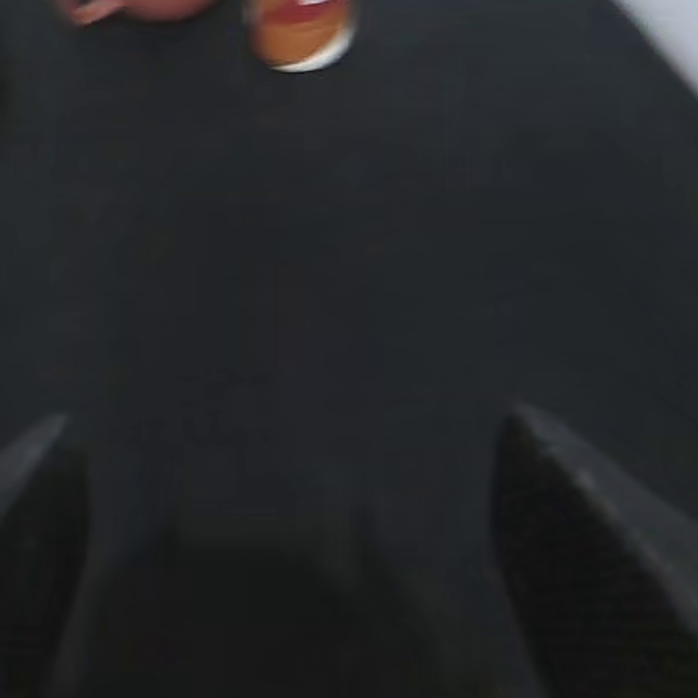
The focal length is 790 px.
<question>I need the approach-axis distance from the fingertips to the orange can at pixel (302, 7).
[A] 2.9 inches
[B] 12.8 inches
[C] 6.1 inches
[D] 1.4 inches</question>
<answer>B</answer>
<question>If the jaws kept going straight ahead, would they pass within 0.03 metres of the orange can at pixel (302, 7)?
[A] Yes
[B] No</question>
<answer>B</answer>
